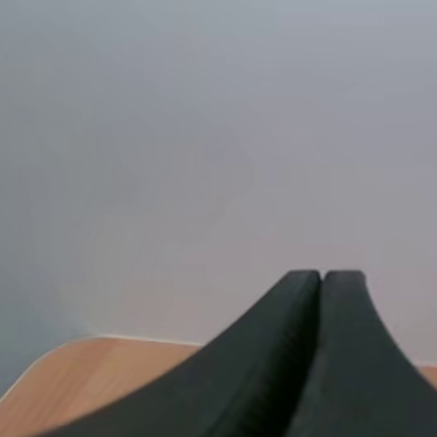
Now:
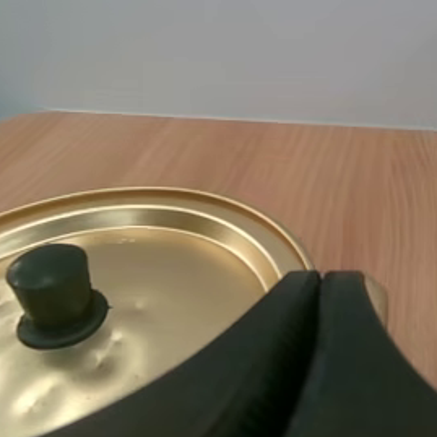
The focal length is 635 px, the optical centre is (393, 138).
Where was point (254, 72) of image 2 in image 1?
hidden
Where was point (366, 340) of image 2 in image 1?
on the gripper
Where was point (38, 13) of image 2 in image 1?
[96, 255]
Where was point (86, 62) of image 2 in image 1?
[138, 295]
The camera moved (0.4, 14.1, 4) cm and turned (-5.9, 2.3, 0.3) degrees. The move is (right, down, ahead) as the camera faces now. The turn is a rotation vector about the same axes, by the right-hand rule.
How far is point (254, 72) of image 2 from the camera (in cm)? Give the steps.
Same point in image 1: hidden, so can't triangulate
Depth by eye ≈ 49.3 cm
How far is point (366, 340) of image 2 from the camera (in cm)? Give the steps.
Same point in image 1: it moves with the camera, so can't triangulate
Depth by eye ≈ 9.1 cm
